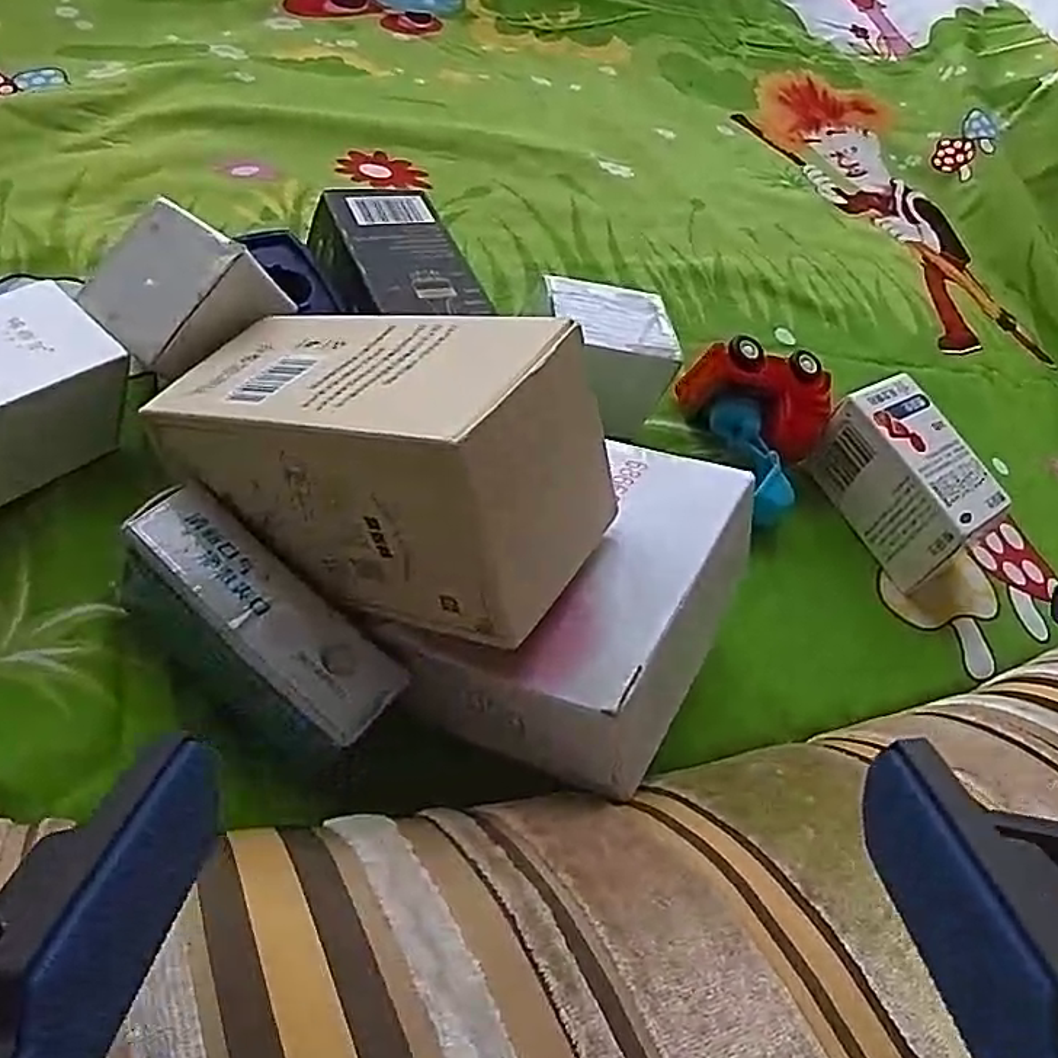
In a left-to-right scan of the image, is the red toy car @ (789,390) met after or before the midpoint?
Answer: after
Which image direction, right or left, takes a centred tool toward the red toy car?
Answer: right
